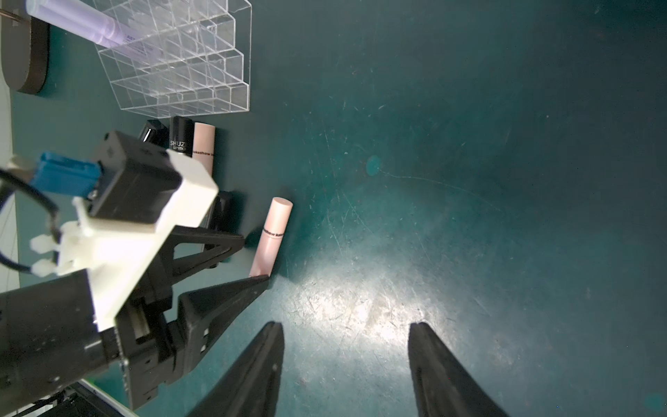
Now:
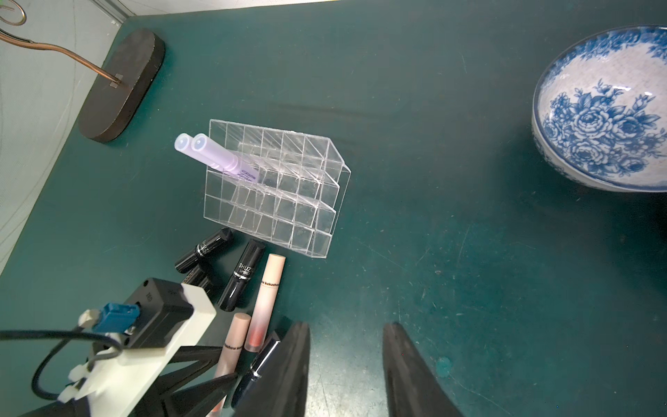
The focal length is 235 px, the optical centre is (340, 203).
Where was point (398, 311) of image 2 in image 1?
[323, 130]
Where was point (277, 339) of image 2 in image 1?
[223, 202]
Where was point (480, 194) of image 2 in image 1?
out of view
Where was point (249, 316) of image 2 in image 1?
hidden
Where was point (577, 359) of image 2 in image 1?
[507, 99]
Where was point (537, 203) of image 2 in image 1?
out of view
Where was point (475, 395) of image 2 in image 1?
[406, 179]
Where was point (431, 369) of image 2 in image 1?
[362, 172]
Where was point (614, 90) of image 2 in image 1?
out of view
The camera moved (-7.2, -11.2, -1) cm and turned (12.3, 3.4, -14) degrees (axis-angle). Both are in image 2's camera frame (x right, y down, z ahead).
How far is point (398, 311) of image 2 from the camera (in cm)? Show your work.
In image 1: (323, 130)
Lens distortion: small, but non-square pixels can throw off triangulation
Depth by eye: about 22.1 cm
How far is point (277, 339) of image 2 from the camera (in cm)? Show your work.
In image 1: (223, 202)
Lens distortion: small, but non-square pixels can throw off triangulation
Depth by eye: about 24.2 cm
